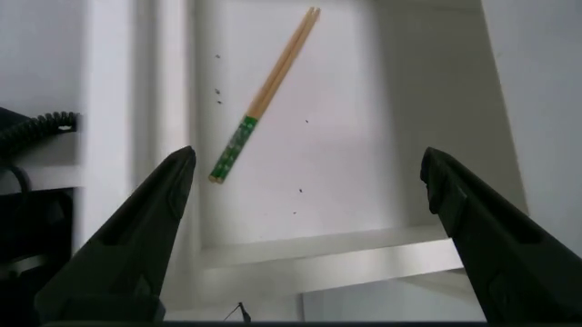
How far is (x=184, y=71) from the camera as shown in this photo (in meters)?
0.165

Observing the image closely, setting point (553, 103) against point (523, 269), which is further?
point (553, 103)

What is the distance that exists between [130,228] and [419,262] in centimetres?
15.1

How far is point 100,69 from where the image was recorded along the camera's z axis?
4.66 inches

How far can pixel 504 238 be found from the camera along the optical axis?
7.5 cm

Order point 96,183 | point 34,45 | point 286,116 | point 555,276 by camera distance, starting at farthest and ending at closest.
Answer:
point 34,45, point 286,116, point 96,183, point 555,276

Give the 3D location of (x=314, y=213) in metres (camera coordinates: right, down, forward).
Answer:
(0.026, 0.049, 0.300)

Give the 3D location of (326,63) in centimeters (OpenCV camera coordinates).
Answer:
(4.4, -11.6, 33.5)

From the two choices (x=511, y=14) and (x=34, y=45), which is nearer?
(x=511, y=14)

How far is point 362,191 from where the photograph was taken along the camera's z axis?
315mm

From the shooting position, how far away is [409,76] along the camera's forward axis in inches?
13.94

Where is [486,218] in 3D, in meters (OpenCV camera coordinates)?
(0.056, 0.015, 0.082)

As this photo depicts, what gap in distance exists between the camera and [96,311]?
0.058 meters

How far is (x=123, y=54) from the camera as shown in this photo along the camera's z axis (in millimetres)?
122

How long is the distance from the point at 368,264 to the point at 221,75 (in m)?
0.239

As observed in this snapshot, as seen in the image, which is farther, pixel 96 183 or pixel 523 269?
pixel 96 183

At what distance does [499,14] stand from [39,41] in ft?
2.702

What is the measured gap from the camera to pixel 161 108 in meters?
0.153

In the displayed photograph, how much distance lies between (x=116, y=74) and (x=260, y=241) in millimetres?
205

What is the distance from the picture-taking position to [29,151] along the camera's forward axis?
38.3 cm

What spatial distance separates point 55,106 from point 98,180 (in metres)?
0.664

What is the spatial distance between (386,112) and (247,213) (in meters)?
0.195

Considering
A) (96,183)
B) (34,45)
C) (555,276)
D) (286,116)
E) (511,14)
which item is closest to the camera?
(555,276)
